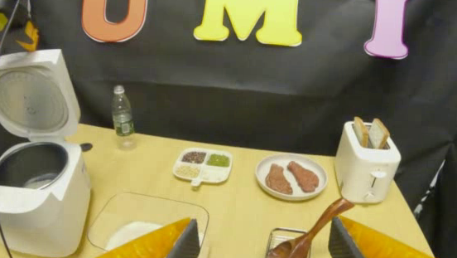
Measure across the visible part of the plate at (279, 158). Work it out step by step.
Physical size ≈ 20.5 cm
Edge pixels: (256, 177), (326, 177)
Apparent size = 326 - 256 = 70 px
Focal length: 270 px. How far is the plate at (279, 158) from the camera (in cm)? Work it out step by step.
Depth = focal length · physical size / apparent size = 270 · 20.5 / 70 = 79.1 cm
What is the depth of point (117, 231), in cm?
47.2
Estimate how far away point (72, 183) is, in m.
0.427
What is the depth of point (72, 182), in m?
0.427
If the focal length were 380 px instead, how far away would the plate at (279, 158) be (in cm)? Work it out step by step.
Depth = focal length · physical size / apparent size = 380 · 20.5 / 70 = 111.3 cm
